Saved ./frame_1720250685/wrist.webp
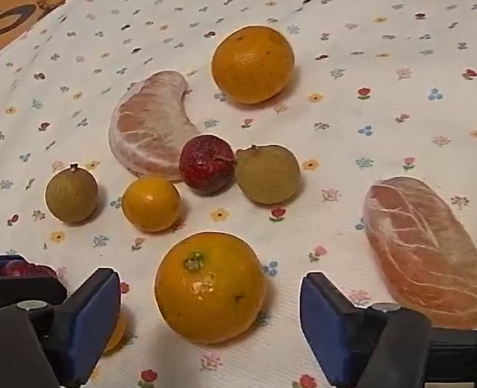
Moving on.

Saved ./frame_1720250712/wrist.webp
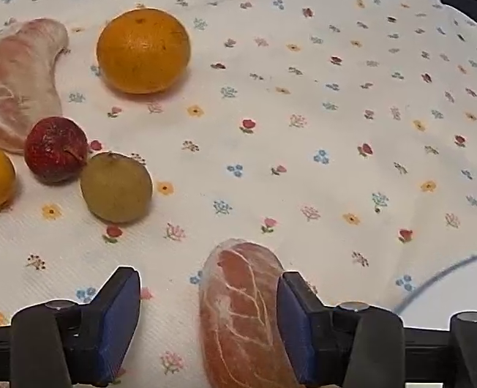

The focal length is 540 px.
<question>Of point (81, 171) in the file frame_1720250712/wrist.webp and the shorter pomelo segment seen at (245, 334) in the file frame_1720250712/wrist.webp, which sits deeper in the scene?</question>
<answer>point (81, 171) in the file frame_1720250712/wrist.webp</answer>
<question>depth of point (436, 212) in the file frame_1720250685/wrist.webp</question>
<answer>7.7 inches</answer>
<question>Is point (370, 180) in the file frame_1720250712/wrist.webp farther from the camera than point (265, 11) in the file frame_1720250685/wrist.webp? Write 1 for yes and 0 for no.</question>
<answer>0</answer>
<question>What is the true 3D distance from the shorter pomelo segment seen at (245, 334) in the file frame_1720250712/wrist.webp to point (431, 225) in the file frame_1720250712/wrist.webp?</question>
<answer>4.5 inches</answer>
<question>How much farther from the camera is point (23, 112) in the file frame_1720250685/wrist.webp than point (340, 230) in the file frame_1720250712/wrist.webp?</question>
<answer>4.1 inches</answer>
